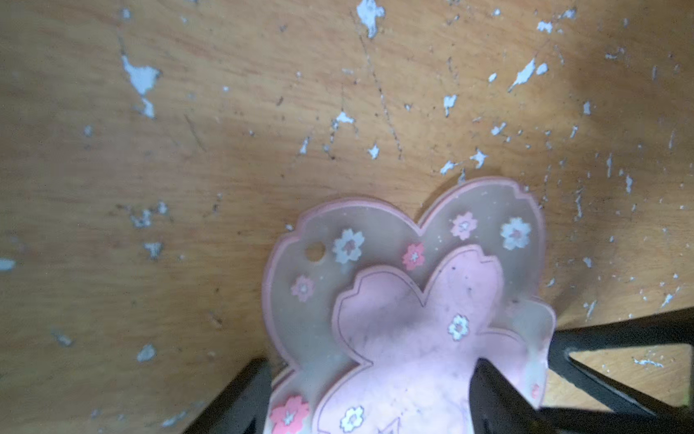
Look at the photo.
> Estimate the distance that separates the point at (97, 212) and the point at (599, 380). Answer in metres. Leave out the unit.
0.213
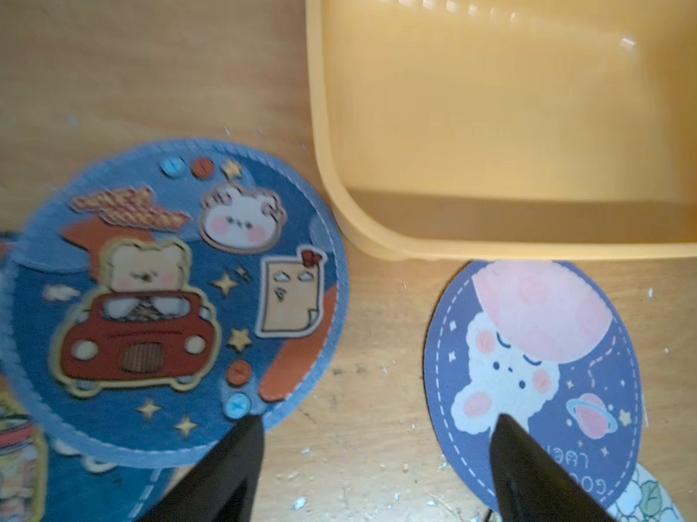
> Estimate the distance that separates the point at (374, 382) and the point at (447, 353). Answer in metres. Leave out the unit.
0.053
